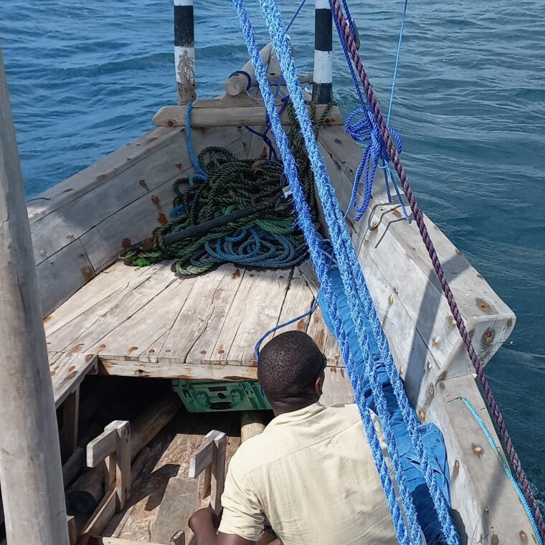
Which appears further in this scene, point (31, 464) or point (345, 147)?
point (345, 147)

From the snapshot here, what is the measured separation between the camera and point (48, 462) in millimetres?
1522

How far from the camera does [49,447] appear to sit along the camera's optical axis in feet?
4.99

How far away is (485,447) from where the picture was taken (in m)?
2.46

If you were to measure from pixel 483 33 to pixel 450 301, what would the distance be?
11463mm

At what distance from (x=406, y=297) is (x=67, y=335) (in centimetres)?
158

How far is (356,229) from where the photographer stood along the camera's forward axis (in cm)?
407

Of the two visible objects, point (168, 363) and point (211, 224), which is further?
point (211, 224)

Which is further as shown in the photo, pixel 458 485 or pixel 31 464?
pixel 458 485

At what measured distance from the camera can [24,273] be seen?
1389 millimetres

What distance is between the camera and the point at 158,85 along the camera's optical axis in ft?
37.3

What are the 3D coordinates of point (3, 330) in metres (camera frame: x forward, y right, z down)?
(1.40, -0.48, 0.10)

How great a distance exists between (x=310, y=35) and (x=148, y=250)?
895cm

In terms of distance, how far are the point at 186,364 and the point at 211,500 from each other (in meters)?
0.61

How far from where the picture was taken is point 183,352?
11.4ft

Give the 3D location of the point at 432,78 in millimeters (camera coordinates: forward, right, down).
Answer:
(10871, 2279, -2757)

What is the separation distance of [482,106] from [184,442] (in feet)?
25.1

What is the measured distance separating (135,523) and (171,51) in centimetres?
1037

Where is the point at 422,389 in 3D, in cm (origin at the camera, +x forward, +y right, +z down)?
(302, 60, 47)

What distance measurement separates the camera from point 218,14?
14.0m

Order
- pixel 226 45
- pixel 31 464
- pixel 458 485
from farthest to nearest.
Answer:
pixel 226 45 > pixel 458 485 > pixel 31 464

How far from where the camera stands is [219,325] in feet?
12.2

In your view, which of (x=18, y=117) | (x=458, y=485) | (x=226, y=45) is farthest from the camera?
(x=226, y=45)
